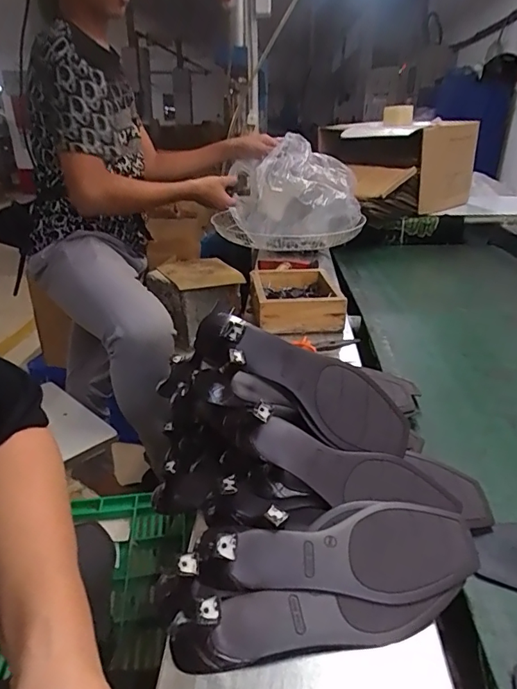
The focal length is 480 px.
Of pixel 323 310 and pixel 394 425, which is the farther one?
pixel 323 310

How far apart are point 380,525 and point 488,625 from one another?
106 millimetres

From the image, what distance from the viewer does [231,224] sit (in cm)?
133.7

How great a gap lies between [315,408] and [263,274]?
0.548m

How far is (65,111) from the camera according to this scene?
93.2cm

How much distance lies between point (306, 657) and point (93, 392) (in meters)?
1.133

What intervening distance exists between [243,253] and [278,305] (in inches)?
46.02

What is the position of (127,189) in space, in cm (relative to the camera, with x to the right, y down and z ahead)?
(-27.2, -32.2, 99.4)

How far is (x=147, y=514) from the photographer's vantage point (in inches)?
29.24

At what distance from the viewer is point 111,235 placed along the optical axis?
107.9 cm

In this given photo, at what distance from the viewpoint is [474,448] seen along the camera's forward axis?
58.1cm

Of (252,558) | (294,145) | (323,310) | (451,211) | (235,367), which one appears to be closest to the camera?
(252,558)

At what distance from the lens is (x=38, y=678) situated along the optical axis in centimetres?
20.5

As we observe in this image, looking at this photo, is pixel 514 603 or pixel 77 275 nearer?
pixel 514 603

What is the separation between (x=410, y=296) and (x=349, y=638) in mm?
910

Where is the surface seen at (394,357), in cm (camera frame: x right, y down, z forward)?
(22.6, 2.1, 79.7)

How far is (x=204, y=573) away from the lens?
370 millimetres

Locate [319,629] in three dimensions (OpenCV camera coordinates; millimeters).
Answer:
(44, 205, 344)

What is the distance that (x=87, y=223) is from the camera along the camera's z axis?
3.421 ft

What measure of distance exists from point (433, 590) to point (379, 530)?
5.8cm

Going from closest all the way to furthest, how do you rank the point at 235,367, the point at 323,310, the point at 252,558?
the point at 252,558, the point at 235,367, the point at 323,310

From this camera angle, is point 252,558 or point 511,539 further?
point 511,539

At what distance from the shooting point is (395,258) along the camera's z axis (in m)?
1.478
